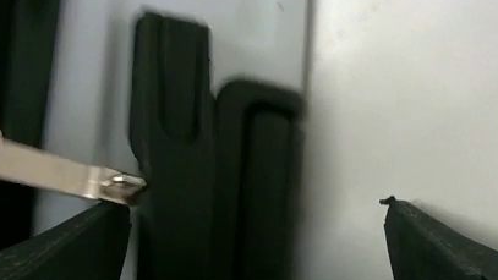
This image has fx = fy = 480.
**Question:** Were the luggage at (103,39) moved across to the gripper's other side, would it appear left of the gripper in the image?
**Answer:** no

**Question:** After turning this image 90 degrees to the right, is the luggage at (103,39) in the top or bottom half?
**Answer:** top

